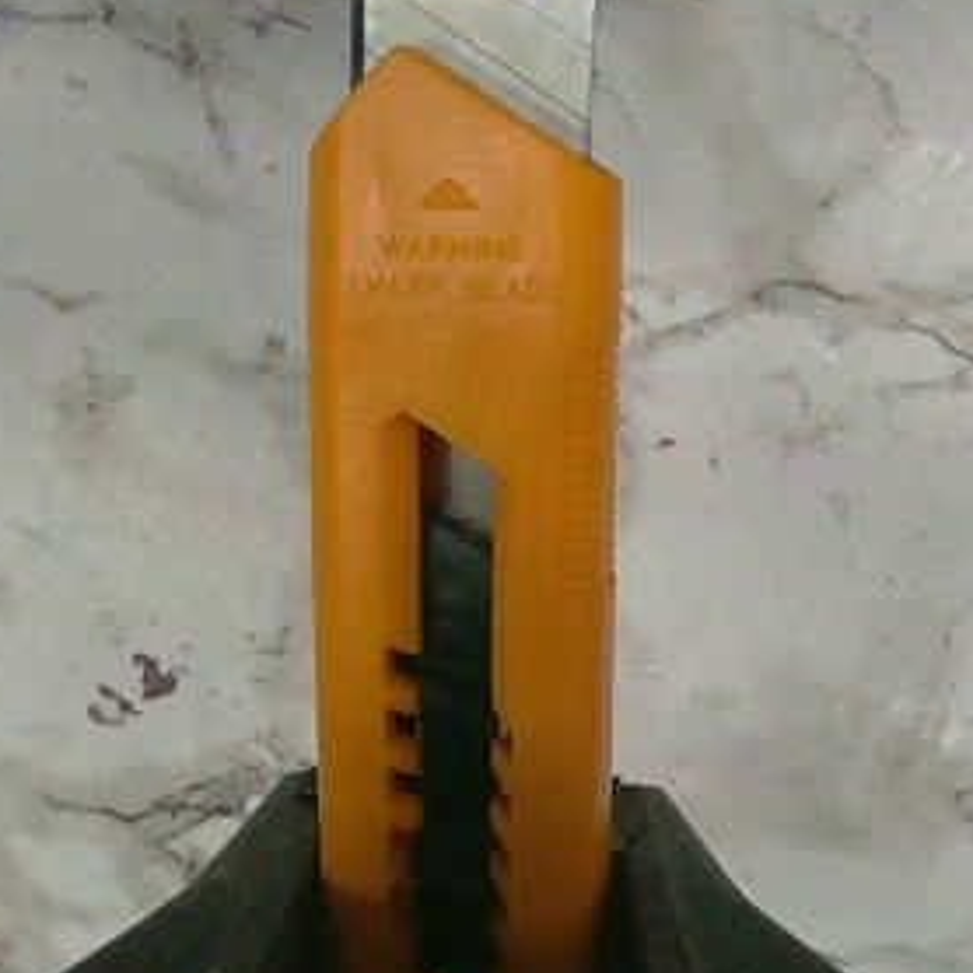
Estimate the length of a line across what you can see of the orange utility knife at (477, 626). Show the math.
Real span ≈ 2.2 cm
Opposite edges: (316, 626), (610, 626)
Span in pixels = 610 − 316 = 294 px
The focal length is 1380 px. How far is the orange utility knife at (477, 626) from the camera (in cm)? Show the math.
Depth = focal length × real span / span in pixels = 1380 × 2.2 / 294 = 10.3 cm
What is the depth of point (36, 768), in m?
0.272
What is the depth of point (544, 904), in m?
0.107
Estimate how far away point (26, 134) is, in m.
0.240
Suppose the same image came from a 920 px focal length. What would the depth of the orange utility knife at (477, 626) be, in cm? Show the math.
Depth = focal length × real span / span in pixels = 920 × 2.2 / 294 = 6.9 cm
